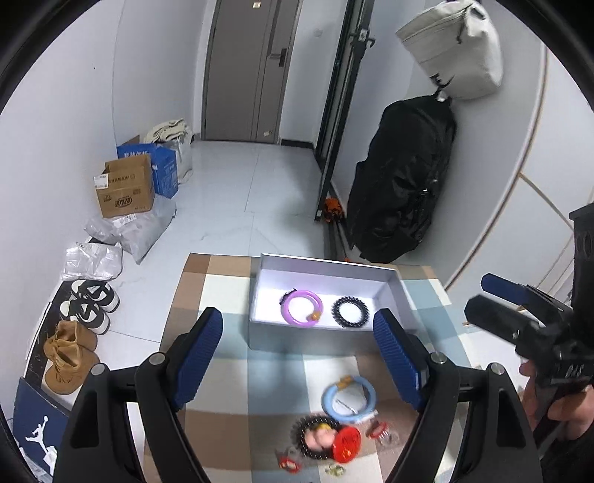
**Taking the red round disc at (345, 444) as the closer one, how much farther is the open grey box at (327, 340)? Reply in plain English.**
Subtracting the depth of the red round disc at (345, 444) from that of the open grey box at (327, 340) gives 68 millimetres.

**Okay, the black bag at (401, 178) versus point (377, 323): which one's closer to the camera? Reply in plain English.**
Between the black bag at (401, 178) and point (377, 323), the one more in the foreground is point (377, 323).

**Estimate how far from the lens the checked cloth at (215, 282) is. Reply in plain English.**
The checked cloth at (215, 282) is at a depth of 302 millimetres.

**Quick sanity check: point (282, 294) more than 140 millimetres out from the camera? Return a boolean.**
true

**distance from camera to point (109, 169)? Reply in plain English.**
Point (109, 169) has a depth from the camera of 750 millimetres.

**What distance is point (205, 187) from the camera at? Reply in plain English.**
The z-distance from the camera to point (205, 187) is 1347 millimetres.

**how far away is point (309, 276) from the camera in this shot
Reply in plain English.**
Point (309, 276) has a depth from the camera of 296 millimetres.

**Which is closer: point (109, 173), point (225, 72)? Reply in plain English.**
Looking at point (109, 173) and point (225, 72), the camera sits closer to point (109, 173).

